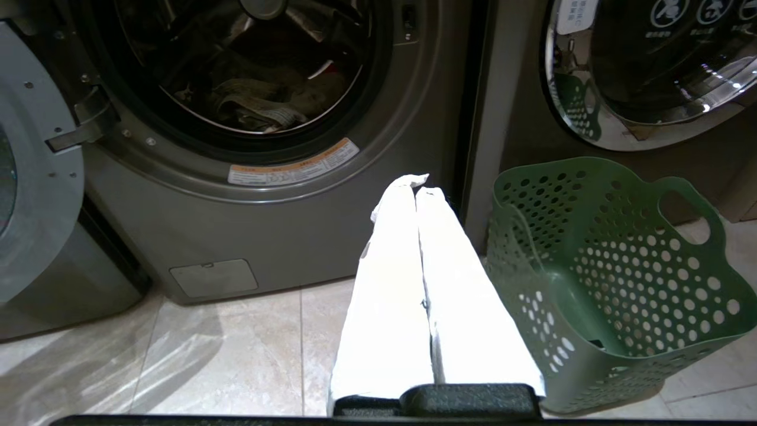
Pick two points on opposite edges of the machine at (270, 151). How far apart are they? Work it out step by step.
Actual span ~ 64.3 cm
Edges: (51, 151), (455, 151)
Span in the image = 455 - 51 = 404 px
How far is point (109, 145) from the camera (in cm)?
60.3
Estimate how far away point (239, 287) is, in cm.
87.3
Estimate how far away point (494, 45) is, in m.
0.61
